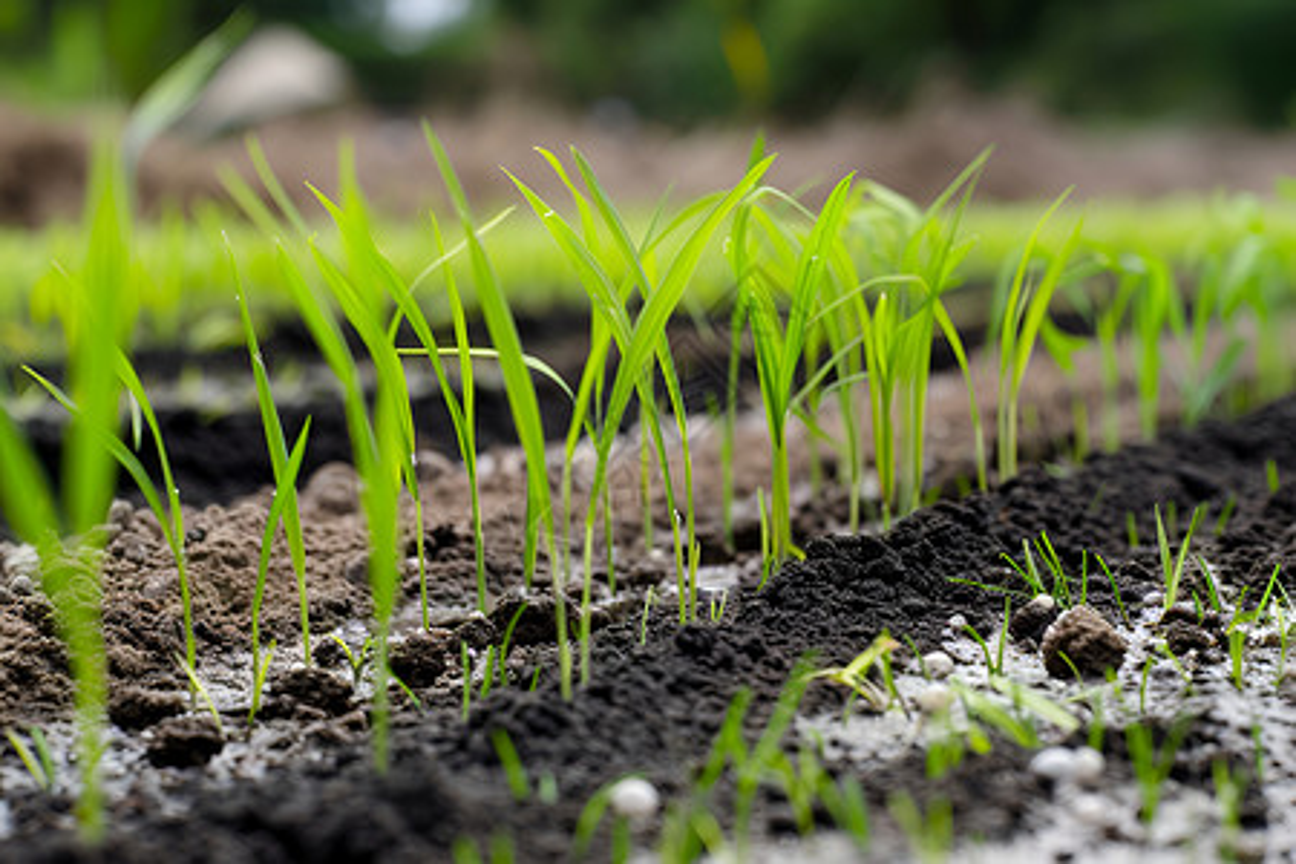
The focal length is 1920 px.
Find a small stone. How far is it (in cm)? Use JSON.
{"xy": [1081, 643], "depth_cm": 42.3}
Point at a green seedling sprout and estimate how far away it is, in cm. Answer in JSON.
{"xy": [516, 404], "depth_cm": 42.5}
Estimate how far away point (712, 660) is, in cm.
41.9
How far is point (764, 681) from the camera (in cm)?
41.4
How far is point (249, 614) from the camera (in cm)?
49.2
